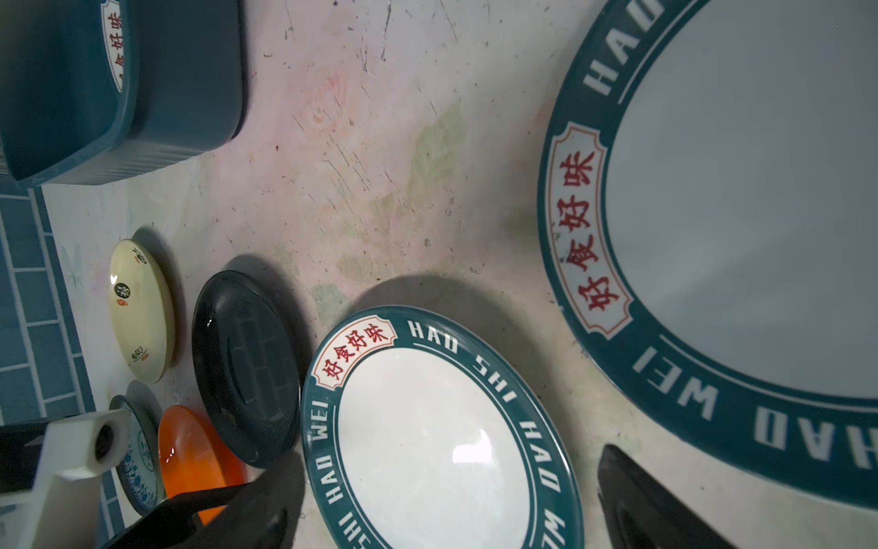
Sighting down the gripper, is the rimmed plate at 437,460 within 1.4in of that line?
a. Yes b. No
b. No
What's the approach distance from the fingertips to the rimmed plate at 437,460?
a. 2in b. 4in c. 1in
a. 2in
